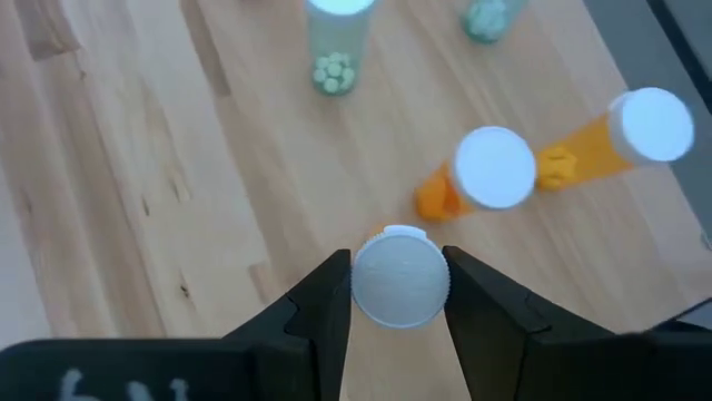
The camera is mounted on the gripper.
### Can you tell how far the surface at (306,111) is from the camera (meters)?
about 0.171 meters

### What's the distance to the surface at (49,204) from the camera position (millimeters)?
about 289 millimeters

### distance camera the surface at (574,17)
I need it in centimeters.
about 19.4 centimeters

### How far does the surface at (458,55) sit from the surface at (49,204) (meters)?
about 0.330 meters

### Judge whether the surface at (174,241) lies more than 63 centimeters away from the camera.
no

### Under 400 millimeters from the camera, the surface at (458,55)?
yes

